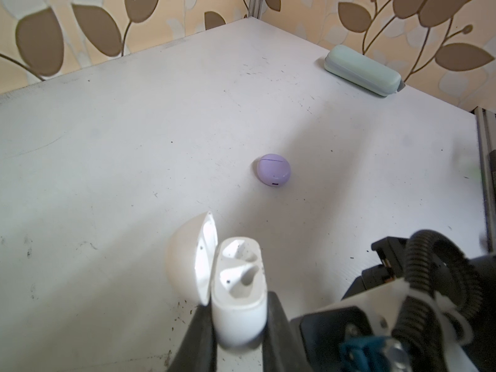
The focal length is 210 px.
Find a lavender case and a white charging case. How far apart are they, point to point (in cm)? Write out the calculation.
Lavender case: at (274, 170), depth ≈ 28.9 cm
White charging case: at (239, 318), depth ≈ 6.8 cm
Gap in the image plane ≈ 7.7 cm
Depth gap = 28.9 - 6.8 = 22.1 cm
Total distance = √(gap in the image plane² + depth gap²) = √(7.7² + 22.1²) = 23.4 cm
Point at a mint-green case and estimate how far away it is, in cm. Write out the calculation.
Location: (361, 69)
Edge pixels: (327, 54), (399, 90)
Size in pixels = √((399 - 327)² + (90 - 54)²) = 80 px
Actual size ≈ 18.7 cm
Depth = focal length · actual size / size in pixels = 210 · 18.7 / 80 = 49.1 cm
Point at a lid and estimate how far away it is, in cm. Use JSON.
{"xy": [191, 260], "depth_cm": 7.8}
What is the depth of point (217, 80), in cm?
44.3
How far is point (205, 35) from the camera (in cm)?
57.5
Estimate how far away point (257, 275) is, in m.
0.08
